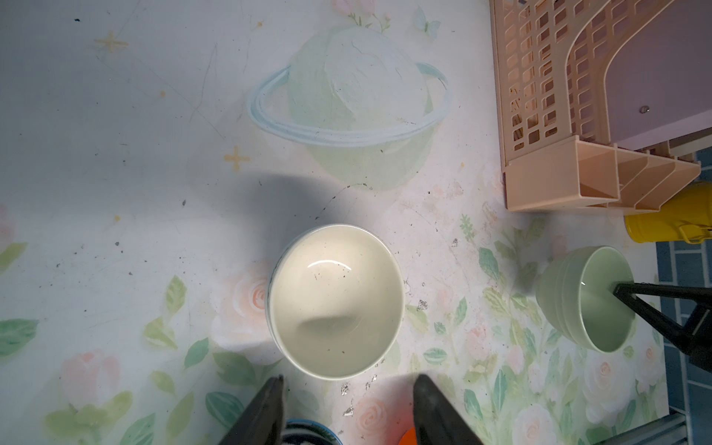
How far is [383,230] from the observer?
0.304 meters

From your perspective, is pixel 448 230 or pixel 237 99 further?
pixel 448 230

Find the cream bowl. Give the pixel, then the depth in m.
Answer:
(336, 300), 0.262 m

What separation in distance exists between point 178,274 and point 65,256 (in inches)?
3.22

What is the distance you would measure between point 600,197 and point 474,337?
0.237 m

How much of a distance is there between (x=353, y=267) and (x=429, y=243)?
123 mm

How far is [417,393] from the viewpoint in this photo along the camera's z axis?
0.095 meters

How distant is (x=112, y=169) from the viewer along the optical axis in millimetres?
217

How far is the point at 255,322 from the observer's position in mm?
249

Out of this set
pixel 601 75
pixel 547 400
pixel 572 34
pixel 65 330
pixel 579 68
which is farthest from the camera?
pixel 547 400

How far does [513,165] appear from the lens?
0.361 metres

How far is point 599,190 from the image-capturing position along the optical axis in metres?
0.329

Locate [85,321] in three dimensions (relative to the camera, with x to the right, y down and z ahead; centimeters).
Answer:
(-21.7, 6.4, 20.5)

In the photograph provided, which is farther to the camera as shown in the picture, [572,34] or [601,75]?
[601,75]

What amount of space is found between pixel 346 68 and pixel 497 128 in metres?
0.249

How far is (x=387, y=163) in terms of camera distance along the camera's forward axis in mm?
312

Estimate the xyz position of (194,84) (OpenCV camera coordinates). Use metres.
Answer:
(-0.150, -0.140, 0.243)

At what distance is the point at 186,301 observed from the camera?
23.0 cm
